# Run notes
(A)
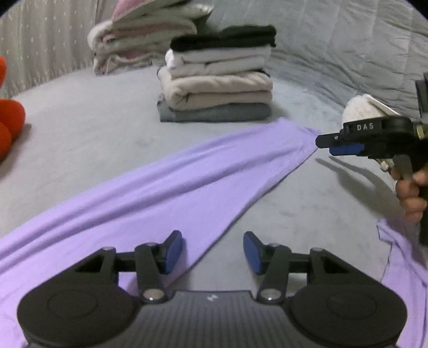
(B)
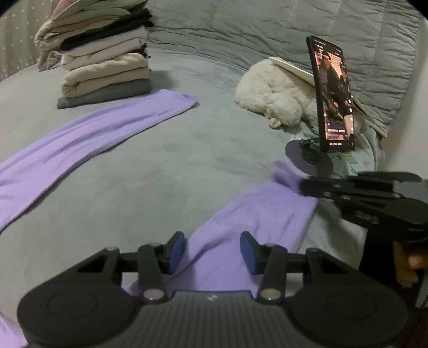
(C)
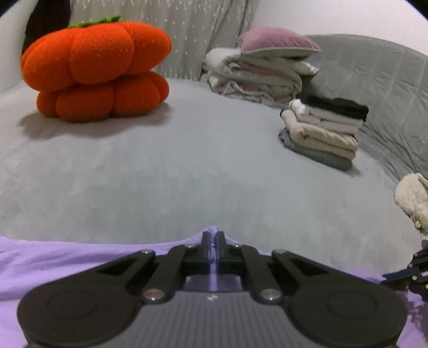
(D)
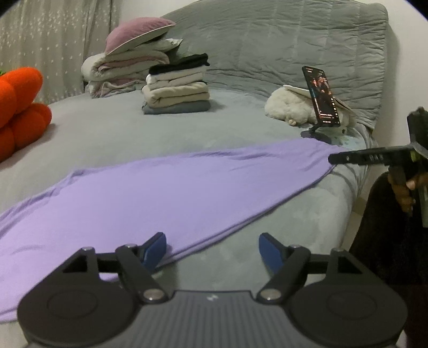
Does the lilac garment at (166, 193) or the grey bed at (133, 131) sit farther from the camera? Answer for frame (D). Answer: The grey bed.
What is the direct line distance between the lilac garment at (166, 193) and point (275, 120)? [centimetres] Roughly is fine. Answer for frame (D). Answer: 44 cm
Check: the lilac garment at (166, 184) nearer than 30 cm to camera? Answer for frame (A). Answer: Yes.
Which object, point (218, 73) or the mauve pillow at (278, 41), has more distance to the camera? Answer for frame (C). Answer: Farther: point (218, 73)
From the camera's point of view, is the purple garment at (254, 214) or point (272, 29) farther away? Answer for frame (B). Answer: Farther: point (272, 29)
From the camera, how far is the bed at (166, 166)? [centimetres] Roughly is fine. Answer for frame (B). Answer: Approximately 22 cm.
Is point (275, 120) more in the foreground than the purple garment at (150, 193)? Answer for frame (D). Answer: No.
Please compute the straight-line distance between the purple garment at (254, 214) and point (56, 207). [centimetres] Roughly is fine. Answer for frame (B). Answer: Roughly 20 cm in a straight line.
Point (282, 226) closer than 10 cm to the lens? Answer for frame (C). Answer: No.
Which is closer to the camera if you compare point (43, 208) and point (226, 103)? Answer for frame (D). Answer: Going with point (43, 208).
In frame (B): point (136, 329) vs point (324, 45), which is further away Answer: That would be point (324, 45).
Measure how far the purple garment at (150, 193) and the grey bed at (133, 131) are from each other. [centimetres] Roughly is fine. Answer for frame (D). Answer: That's roughly 24 cm.
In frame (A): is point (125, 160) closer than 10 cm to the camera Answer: No.
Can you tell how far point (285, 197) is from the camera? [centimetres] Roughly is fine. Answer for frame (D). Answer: Close to 23 cm.
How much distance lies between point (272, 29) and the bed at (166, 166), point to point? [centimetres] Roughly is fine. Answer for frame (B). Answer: roughly 57 cm
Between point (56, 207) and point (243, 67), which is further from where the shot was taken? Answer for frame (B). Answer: I'd go with point (243, 67).
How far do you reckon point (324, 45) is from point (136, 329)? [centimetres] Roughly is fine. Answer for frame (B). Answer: Roughly 33 cm.
